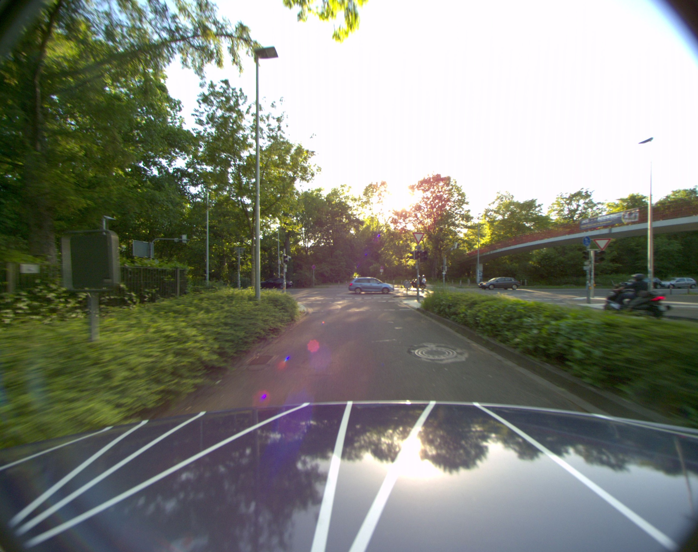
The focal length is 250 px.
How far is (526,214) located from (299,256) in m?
41.6

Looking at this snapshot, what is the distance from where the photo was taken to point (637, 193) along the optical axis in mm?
42383

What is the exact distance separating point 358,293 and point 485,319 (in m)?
17.5

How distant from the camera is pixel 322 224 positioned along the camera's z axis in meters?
49.8

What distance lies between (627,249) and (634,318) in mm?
50548

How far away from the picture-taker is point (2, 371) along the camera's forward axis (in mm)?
2408

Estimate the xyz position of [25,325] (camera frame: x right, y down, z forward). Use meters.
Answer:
(-7.60, 1.11, 5.74)

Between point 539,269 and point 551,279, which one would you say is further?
point 539,269

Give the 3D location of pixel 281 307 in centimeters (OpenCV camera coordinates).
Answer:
(-227, 95, 810)

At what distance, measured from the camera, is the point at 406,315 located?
10594 millimetres

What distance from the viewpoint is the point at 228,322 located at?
516cm

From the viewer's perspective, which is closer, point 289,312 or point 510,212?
point 289,312

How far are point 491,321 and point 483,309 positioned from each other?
877 mm

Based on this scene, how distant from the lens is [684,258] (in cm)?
3868

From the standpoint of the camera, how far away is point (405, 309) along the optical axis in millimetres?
12718

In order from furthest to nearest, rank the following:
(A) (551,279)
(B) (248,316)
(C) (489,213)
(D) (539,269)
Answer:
(C) (489,213)
(D) (539,269)
(A) (551,279)
(B) (248,316)

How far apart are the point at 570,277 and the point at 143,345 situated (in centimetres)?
5064

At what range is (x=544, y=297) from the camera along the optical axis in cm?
2095

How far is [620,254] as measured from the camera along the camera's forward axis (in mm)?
45450

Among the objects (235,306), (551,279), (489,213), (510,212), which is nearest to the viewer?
(235,306)

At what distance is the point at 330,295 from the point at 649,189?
22411mm

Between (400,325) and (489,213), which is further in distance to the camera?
(489,213)

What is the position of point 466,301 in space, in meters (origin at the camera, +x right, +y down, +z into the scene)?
(3.66, 0.71, 7.75)
